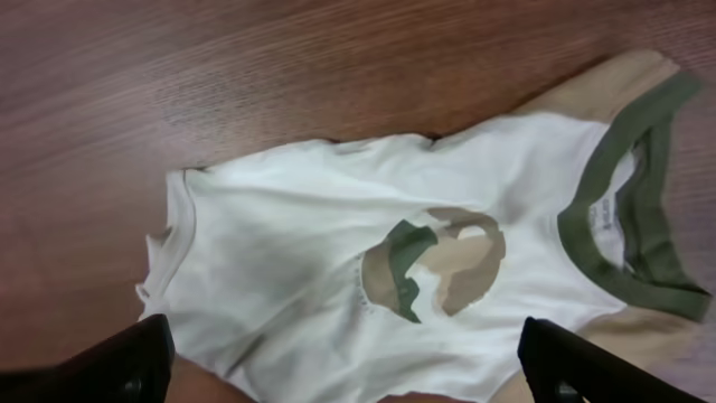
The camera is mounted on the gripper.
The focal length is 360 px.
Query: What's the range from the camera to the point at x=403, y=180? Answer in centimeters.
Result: 22.6
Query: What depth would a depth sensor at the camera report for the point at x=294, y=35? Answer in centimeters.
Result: 22.2
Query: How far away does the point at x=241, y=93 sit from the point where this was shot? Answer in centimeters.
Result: 23.8
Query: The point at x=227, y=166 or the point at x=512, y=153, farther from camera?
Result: point at x=227, y=166
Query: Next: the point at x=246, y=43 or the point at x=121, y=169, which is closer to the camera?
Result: point at x=246, y=43
